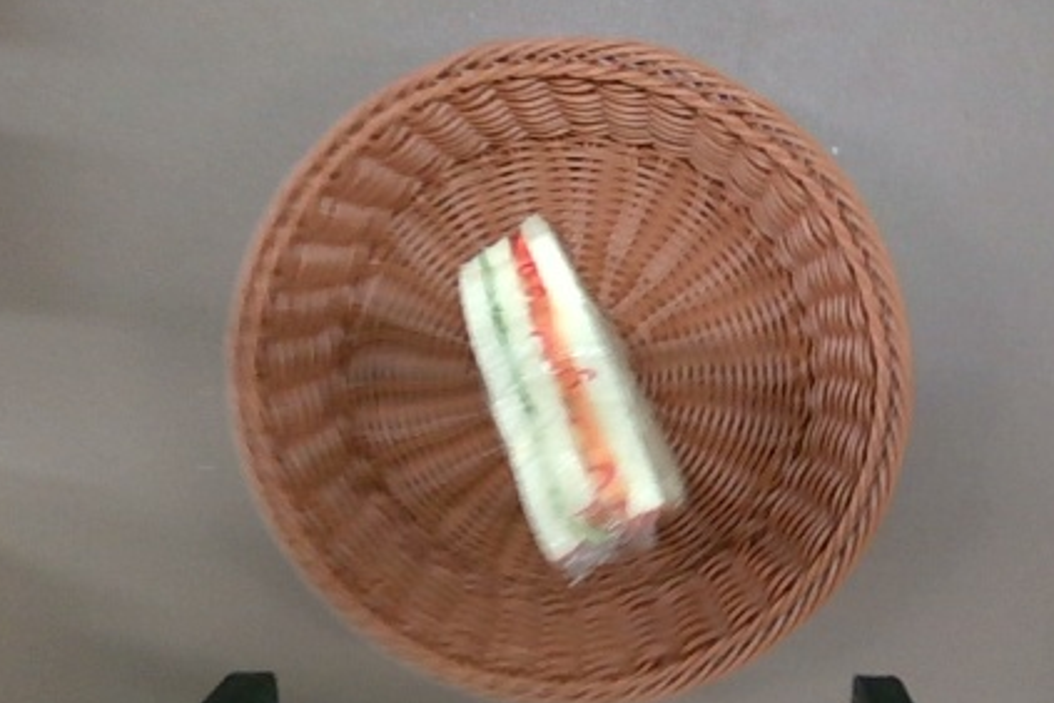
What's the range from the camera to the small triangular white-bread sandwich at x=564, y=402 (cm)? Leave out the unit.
36.4
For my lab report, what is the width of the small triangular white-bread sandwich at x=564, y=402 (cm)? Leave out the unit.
5.5
